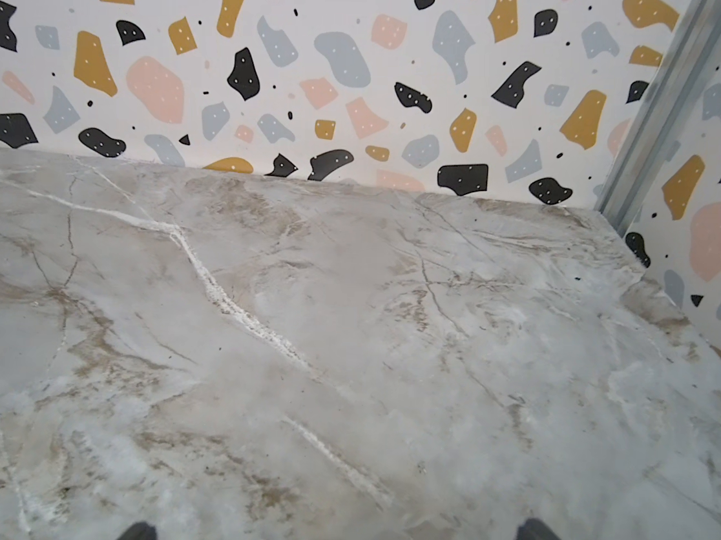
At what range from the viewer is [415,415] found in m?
0.24

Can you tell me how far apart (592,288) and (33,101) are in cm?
56.4

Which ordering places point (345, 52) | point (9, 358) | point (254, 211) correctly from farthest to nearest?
point (345, 52), point (254, 211), point (9, 358)

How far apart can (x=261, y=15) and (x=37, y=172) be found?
0.25 meters

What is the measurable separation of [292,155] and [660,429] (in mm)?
391

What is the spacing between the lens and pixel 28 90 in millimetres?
438

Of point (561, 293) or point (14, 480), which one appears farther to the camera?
point (561, 293)

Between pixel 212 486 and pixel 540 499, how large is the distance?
159mm

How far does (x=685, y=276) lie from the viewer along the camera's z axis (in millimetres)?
417

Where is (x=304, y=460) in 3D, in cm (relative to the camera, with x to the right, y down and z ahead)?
(-2.8, 9.0, 21.1)

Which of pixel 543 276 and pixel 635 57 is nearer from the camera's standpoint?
pixel 543 276

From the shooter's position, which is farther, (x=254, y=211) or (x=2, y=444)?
(x=254, y=211)

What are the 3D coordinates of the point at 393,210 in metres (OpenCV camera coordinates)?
(0.030, -0.052, 0.423)

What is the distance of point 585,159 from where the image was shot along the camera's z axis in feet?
1.60

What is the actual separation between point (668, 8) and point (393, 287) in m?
0.35

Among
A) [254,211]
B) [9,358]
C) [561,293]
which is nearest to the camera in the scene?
[9,358]

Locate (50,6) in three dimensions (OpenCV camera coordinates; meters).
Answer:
(-0.290, -0.228, 0.402)

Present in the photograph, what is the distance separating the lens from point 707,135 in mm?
414

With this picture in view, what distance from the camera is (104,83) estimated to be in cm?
43.8

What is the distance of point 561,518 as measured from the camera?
0.21 m

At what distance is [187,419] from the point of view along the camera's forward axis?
219 millimetres

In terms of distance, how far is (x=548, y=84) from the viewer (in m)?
0.45

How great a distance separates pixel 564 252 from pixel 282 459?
0.31 metres
